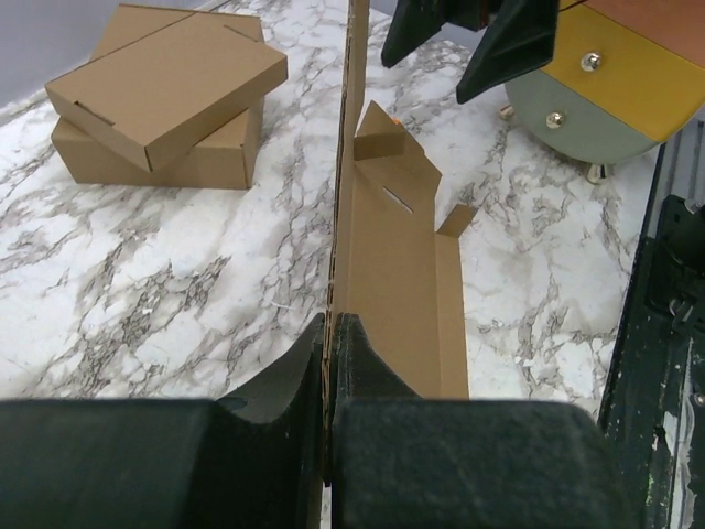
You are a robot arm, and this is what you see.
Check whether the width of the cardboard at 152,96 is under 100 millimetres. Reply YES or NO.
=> NO.
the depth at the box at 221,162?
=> It's about 448 millimetres away.
